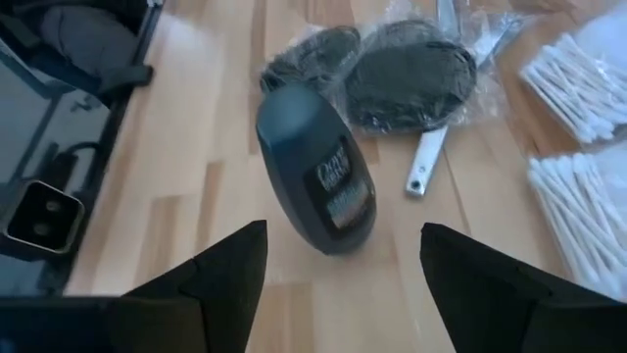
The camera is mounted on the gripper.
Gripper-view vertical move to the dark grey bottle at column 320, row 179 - Up.
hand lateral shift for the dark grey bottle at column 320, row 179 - 8 mm to the left.
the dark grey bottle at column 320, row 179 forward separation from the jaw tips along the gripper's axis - 22 mm.
